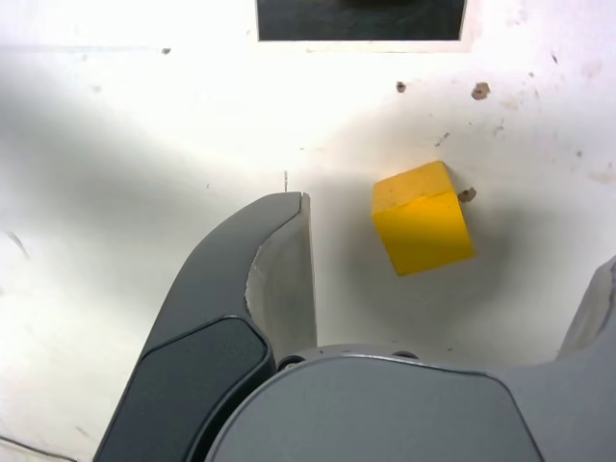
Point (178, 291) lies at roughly 8 cm from the camera.
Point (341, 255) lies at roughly 25 cm from the camera.
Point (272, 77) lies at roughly 20 cm from the camera.
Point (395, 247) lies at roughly 20 cm from the camera.
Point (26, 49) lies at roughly 22 cm from the camera.
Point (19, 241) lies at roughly 30 cm from the camera.
